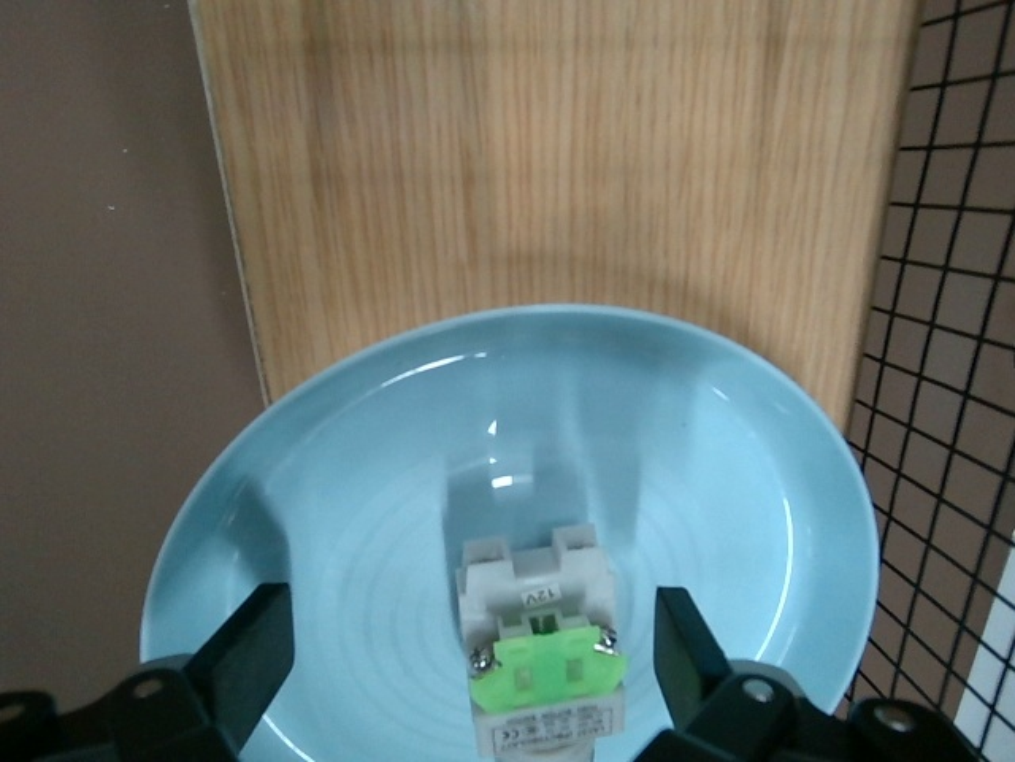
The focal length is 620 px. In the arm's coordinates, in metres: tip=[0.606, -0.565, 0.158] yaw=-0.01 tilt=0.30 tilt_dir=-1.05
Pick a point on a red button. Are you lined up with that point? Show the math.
Red button: pixel (535, 661)
Going straight down, the gripper lands at: (473, 620)
Gap right in the picture ≈ 0.012 m
Gap up in the picture ≈ 0.009 m (measured in the arm's xy plane; from this camera angle, the point appears below the landing spot)
Picture right, in the arm's axes = (cos(yaw), sin(yaw)) = (cos(-0.01), sin(-0.01)) = (1.000, -0.010)
Picture up, in the arm's axes = (-sin(yaw), cos(yaw)) = (0.010, 1.000)
Move = gap right · picture right + gap up · picture up = 0.012 · (1.000, -0.010) + 0.009 · (0.010, 1.000) = (0.012, 0.009) m
Goal = tip + move = (0.606, -0.565) + (0.012, 0.009) = (0.618, -0.556) m
Length of the move = √(0.012² + 0.009²) = 0.015 m
Lined up (within 0.02 m)? 0.015 < 0.02, so yes
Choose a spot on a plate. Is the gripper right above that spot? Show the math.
Plate: pixel (317, 494)
Going straight down, the gripper lands at: (473, 620)
Gap right in the picture ≈ -0.034 m
Gap up in the picture ≈ 0.046 m
Picture right, in the arm's axes = (cos(yaw), sin(yaw)) = (cos(-0.01), sin(-0.01)) = (1.000, -0.010)
Picture up, in the arm's axes = (-sin(yaw), cos(yaw)) = (0.010, 1.000)
Move = gap right · picture right + gap up · picture up = -0.034 · (1.000, -0.010) + 0.046 · (0.010, 1.000) = (-0.034, 0.046) m
Goal = tip + move = (0.606, -0.565) + (-0.034, 0.046) = (0.572, -0.519) m
Length of the move = √((-0.034)² + 0.046²) = 0.057 m
Lined up (within 0.02 m)? 0.057 ≥ 0.02, so no
